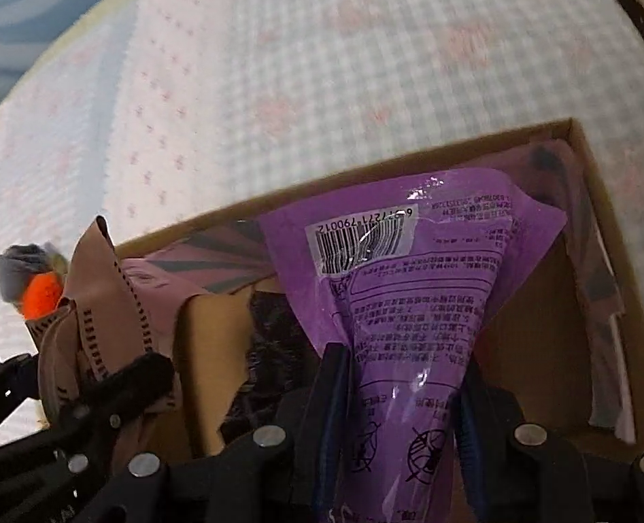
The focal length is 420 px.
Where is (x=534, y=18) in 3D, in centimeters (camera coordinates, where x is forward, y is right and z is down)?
(25.1, 15.4, -18.7)

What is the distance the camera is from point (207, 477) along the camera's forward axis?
77 millimetres

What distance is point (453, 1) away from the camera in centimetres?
28.3

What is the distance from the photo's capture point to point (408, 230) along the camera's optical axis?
0.415 feet

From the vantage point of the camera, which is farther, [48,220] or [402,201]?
[48,220]

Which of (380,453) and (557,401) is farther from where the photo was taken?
(557,401)

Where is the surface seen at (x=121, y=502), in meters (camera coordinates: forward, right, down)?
(0.063, -0.040, 0.044)

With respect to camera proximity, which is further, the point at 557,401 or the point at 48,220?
the point at 48,220

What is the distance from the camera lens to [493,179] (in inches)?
5.09

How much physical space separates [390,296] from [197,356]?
227 millimetres

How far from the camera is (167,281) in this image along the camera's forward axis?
26.9 cm

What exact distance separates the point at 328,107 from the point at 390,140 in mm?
62

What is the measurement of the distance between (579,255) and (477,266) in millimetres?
102

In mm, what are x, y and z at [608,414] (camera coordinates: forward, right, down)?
(147, 125, 71)

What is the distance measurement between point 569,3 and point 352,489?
34.9 centimetres

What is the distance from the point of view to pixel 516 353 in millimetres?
211

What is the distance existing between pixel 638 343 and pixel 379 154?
0.681 ft

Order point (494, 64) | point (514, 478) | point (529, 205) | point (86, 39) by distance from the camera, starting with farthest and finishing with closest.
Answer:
point (86, 39), point (494, 64), point (529, 205), point (514, 478)

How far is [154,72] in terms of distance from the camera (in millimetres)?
419

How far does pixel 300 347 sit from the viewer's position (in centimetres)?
25.0

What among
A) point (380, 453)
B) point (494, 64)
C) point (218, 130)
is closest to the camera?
point (380, 453)

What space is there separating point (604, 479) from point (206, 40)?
47.0 cm

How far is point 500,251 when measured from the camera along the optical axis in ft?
0.37
